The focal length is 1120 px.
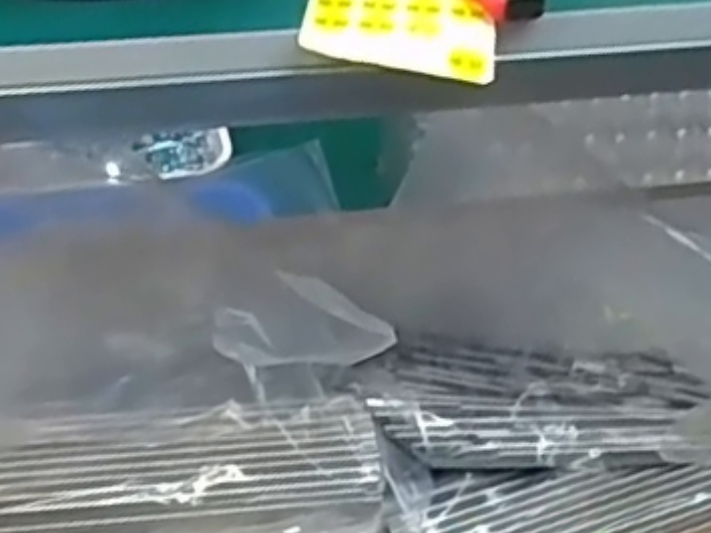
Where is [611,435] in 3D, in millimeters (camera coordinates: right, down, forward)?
(183, 121, 811)

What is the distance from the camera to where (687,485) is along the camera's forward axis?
2.728 feet

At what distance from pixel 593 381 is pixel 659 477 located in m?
0.084

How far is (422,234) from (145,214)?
208mm

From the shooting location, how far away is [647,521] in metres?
0.827

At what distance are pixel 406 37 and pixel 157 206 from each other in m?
0.228

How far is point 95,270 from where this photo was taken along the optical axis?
2.254ft

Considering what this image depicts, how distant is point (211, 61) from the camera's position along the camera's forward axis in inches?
21.43

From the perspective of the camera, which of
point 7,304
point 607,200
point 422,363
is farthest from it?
point 422,363

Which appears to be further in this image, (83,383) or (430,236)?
(430,236)

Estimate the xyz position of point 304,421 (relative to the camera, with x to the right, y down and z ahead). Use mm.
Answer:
(-35, 105, 759)

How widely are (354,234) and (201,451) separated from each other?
18.9cm

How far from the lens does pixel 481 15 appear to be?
556 millimetres

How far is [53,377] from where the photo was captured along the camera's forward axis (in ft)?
2.296

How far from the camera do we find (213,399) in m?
0.758

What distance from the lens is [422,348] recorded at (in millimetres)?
829

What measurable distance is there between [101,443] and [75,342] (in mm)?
82

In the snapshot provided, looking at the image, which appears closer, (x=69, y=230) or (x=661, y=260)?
(x=69, y=230)

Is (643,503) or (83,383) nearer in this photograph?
(83,383)

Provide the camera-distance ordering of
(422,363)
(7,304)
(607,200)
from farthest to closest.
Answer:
1. (422,363)
2. (607,200)
3. (7,304)

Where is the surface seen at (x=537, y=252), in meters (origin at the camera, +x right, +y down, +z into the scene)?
(0.125, -0.010, 0.782)

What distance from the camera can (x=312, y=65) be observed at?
531 millimetres

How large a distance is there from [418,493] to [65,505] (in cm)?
24.1
